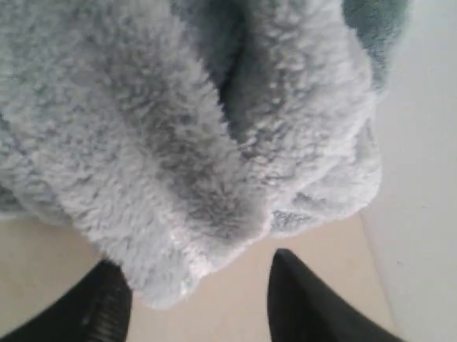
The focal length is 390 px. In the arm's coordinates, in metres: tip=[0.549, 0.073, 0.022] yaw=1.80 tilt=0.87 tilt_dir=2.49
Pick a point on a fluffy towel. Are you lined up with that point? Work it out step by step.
Fluffy towel: at (181, 130)
Going straight down, the gripper lands at: (204, 276)
Offset right in the image: about -0.027 m
Offset up in the image: about 0.037 m
Image right, in the arm's axes = (cos(yaw), sin(yaw)) = (cos(1.80), sin(1.80)) = (-0.227, 0.974)
Image up, in the arm's axes = (-sin(yaw), cos(yaw)) = (-0.974, -0.227)
Move = offset right * image right + offset up * image up = -0.027 * (-0.227, 0.974) + 0.037 * (-0.974, -0.227) = (-0.030, -0.035) m
Target = tip + move = (0.549, 0.073) + (-0.030, -0.035) = (0.519, 0.038) m
Distance to move = sqrt((-0.030)^2 + (-0.035)^2) = 0.046 m
Lined up (within 0.02 m)? 0.046 >= 0.02, so no
